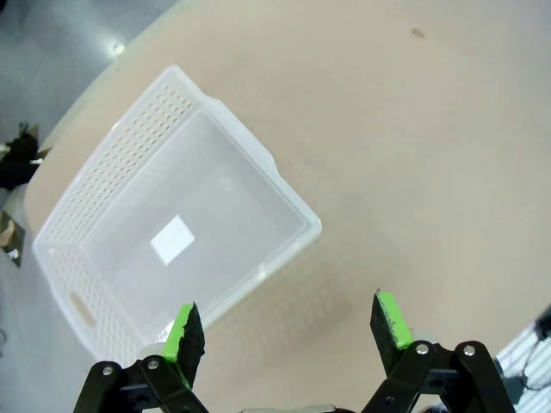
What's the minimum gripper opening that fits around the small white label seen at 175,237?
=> 33 mm
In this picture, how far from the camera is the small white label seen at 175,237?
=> 335 mm
